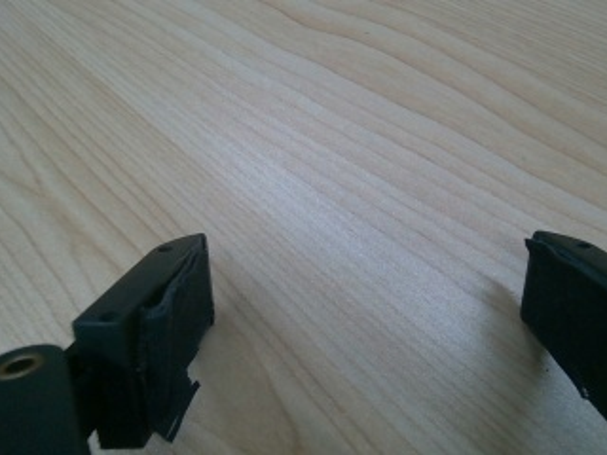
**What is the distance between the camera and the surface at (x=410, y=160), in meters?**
0.125

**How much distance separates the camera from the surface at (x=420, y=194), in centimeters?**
11.9

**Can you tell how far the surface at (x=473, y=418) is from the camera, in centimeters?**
9.0

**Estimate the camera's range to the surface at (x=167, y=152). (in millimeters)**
131

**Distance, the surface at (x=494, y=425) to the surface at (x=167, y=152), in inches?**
4.6

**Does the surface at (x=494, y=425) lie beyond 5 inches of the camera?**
no

